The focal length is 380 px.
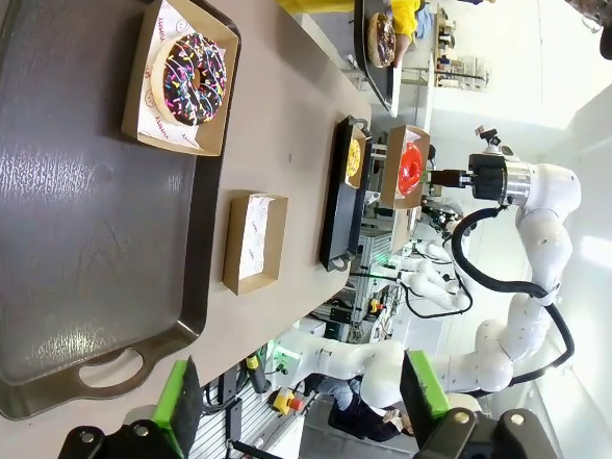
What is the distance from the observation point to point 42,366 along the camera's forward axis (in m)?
0.254

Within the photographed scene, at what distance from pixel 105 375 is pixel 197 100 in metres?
0.286

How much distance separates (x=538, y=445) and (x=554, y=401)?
374.6 cm

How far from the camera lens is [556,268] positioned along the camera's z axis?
57.5 cm

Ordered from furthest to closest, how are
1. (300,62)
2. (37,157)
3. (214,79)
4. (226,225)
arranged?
(300,62) > (226,225) > (214,79) > (37,157)

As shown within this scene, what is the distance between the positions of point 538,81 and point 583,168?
4.031ft

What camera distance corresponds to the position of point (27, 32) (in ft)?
0.641

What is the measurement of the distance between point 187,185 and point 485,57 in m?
4.631

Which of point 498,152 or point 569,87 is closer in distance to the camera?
point 498,152

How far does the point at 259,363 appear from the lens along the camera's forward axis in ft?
3.158

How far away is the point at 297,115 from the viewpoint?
660mm

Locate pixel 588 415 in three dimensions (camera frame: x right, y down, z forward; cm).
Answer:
(217.0, 140.8, 203.9)

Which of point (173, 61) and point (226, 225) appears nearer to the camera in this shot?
point (173, 61)

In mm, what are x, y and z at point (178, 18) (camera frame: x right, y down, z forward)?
(-126, -211, 320)

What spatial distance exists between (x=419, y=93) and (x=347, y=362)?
3.681 meters

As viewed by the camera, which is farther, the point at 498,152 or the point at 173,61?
the point at 498,152

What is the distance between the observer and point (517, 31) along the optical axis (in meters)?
3.559

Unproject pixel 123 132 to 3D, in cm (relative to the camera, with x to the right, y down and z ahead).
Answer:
(-16.9, -9.0, 31.4)

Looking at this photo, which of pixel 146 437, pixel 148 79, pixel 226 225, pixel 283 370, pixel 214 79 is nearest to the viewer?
pixel 146 437

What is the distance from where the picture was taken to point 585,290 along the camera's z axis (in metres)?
2.698

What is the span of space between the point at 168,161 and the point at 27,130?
0.549 ft

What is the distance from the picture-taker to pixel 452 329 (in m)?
3.519

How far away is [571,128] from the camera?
3.454 metres
